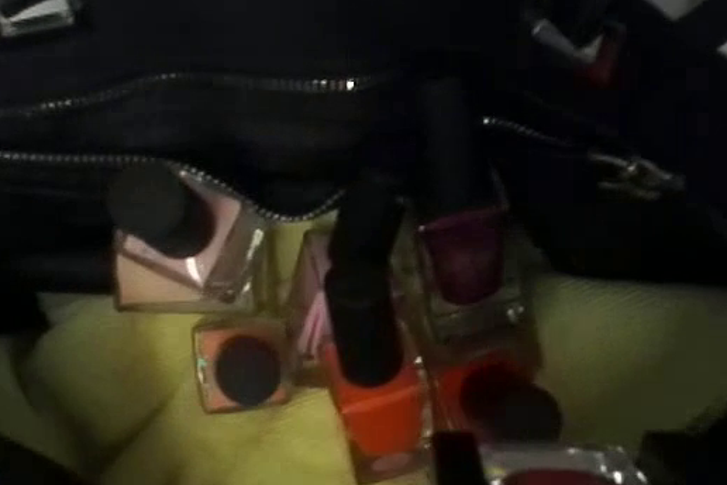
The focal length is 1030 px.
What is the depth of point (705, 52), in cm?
21.8
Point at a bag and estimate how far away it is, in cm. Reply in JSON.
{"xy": [210, 41], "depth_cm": 25.6}
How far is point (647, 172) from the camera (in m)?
0.256
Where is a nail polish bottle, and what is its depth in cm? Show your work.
Position in the image: (241, 351)
Endpoints: (195, 368), (288, 359)
Span in the image = sqrt((288 - 195)^2 + (368 - 359)^2) = 93 px
Actual span: about 2.6 cm
Distance from the camera = focal length * actual span / span in the image = 1030 * 2.6 / 93 = 28.8 cm
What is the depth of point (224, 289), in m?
0.291
